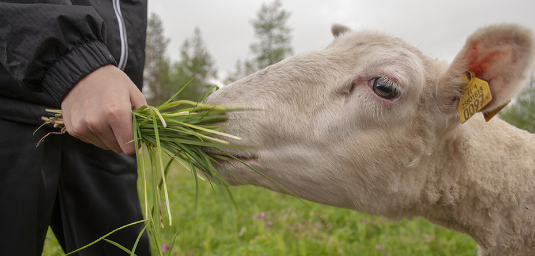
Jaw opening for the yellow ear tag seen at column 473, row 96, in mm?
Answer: About 32 millimeters, judging by the image.
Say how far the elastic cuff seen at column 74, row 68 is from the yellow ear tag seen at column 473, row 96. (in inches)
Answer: It comes to 16.1 inches.
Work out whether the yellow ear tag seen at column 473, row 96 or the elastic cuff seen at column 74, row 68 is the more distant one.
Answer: Farther: the yellow ear tag
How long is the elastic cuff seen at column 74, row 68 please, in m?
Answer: It measures roughly 0.071 meters.
